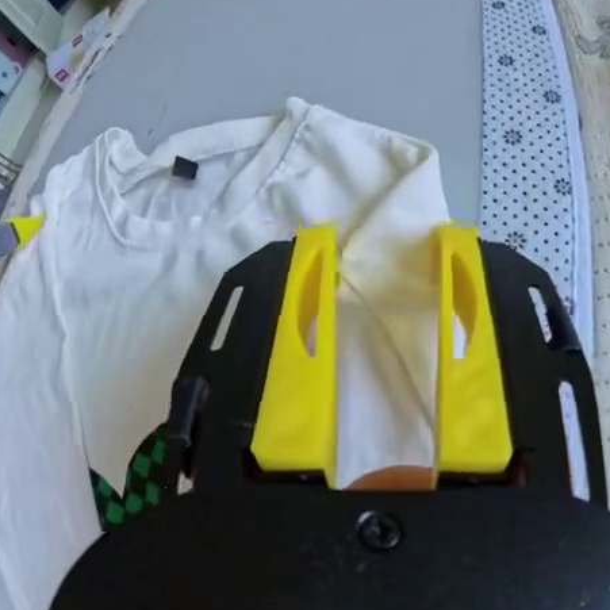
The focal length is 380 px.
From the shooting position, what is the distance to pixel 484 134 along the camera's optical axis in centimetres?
20.2

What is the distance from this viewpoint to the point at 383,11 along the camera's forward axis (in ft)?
0.86

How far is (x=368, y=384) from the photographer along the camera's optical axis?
0.602ft

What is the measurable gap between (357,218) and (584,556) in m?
0.19

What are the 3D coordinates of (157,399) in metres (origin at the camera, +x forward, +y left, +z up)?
(0.249, 0.099, -0.064)

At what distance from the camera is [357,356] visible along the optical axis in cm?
18.7

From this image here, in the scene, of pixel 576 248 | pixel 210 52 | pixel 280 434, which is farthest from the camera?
pixel 210 52

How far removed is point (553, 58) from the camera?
7.58 inches

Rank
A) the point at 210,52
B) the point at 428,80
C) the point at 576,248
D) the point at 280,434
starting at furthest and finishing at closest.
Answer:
the point at 210,52
the point at 428,80
the point at 576,248
the point at 280,434

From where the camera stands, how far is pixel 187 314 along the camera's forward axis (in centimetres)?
25.2

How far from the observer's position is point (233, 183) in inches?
10.03

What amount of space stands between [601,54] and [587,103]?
0.06m

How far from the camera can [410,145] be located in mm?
202

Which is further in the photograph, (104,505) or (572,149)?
(104,505)

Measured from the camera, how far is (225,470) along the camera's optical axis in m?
0.07

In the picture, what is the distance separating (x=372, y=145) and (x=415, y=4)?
0.17m

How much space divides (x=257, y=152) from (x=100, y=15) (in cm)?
187.8

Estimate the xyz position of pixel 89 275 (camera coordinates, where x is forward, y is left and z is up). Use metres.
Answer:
(0.310, 0.187, 0.020)

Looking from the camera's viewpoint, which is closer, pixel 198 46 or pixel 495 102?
pixel 495 102

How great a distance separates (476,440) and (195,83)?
38.5cm

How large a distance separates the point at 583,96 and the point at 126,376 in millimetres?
373

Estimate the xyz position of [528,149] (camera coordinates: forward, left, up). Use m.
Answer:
(0.189, -0.132, 0.092)
